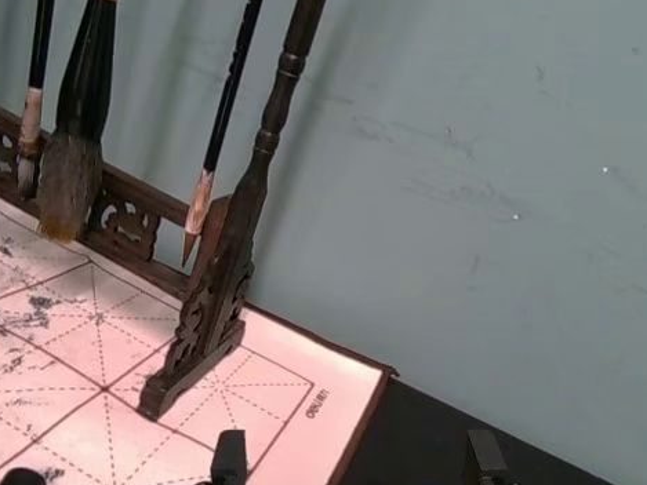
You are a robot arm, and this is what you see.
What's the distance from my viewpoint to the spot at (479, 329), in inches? 15.6 inches.
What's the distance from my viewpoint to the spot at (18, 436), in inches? 10.4 inches.
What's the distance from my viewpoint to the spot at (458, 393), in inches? 16.3 inches.
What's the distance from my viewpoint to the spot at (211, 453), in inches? 11.5 inches.
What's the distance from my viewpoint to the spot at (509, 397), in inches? 15.9 inches.
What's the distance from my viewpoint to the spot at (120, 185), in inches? 12.7 inches.
